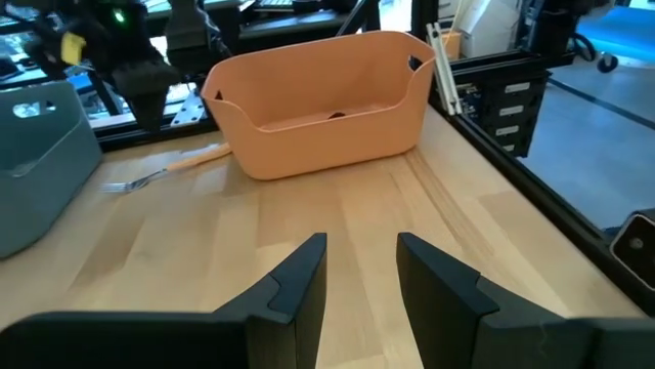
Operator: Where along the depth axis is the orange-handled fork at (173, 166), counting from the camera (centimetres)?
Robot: Approximately 48.1 cm.
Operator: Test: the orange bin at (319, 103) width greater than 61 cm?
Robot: No.
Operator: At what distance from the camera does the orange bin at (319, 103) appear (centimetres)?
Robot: 53.5 cm from the camera.
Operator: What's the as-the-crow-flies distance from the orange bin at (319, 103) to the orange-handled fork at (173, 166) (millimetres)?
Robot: ~242 mm
